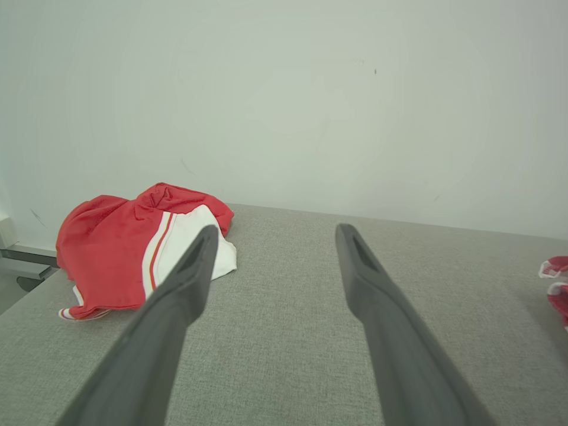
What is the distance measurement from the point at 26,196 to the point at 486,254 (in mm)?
1060

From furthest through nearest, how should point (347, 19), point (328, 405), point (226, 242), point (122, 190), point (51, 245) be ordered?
point (51, 245) > point (122, 190) > point (347, 19) > point (226, 242) > point (328, 405)

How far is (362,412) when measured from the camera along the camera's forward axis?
0.199m

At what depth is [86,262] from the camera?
0.903 ft

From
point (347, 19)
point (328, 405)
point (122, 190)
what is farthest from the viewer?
point (122, 190)

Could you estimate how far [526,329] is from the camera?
27.3 cm

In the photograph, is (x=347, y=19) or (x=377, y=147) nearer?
(x=347, y=19)

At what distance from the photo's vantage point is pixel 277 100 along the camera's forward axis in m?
0.605

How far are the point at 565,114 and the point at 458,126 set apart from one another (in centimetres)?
20.8

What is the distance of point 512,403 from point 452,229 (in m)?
0.318

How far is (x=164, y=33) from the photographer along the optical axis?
0.578 meters

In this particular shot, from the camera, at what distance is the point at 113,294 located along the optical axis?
0.817 ft

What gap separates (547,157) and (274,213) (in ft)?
1.921

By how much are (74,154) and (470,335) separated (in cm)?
85.5

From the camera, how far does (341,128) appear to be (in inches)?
24.14

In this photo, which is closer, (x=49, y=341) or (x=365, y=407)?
(x=365, y=407)

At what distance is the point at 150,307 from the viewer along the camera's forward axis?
2.80 inches

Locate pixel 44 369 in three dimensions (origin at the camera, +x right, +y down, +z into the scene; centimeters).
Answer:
(-19.4, 12.7, 21.1)

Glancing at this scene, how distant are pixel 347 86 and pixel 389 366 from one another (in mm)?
604

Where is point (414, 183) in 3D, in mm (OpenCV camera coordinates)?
(287, -64, 641)

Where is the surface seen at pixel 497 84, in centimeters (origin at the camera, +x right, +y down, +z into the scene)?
(41.2, -24.7, 56.0)

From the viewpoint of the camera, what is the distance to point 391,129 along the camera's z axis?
605 millimetres
